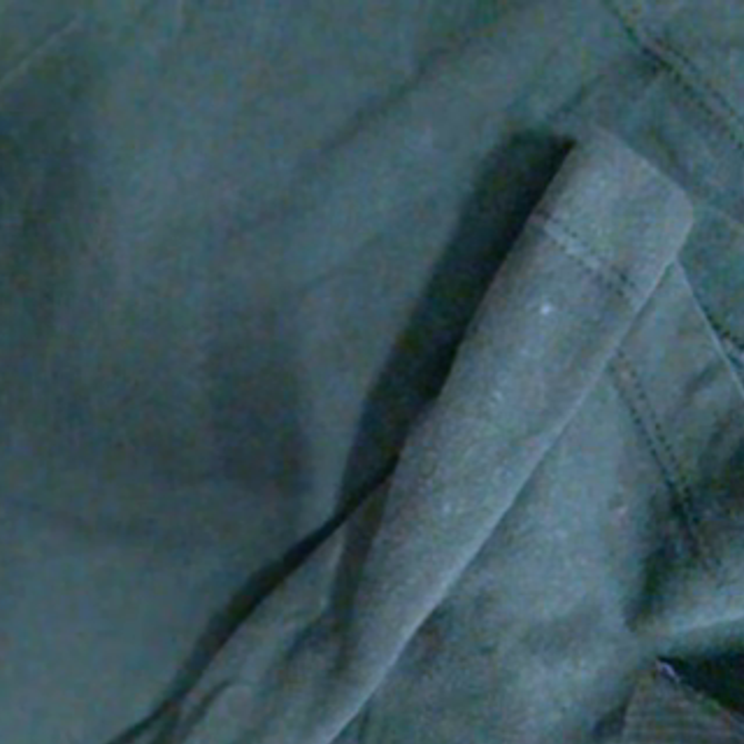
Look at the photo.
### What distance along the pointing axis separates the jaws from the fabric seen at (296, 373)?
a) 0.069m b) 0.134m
b

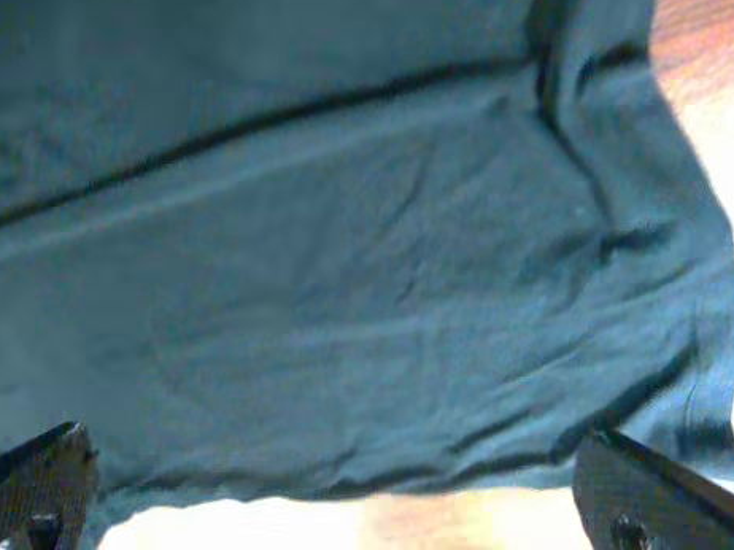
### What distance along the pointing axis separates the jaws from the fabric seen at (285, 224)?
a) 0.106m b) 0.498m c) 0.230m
c

